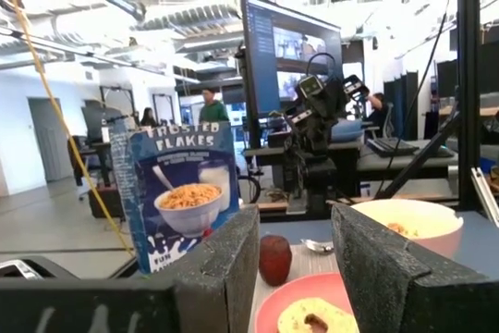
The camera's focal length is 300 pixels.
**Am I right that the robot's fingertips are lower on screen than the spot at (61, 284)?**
No.

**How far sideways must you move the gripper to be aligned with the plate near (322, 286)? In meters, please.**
About 0.063 meters right, I think.

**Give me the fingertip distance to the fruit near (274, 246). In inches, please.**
It measures 14.4 inches.

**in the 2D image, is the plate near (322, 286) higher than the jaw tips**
No.

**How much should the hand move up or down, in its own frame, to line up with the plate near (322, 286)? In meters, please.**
The gripper should go 0.248 meters down.

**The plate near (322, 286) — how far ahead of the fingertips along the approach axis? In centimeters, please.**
24.8 centimeters.

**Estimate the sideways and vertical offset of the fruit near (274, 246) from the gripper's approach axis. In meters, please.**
Go 0.004 meters left and 0.214 meters down.

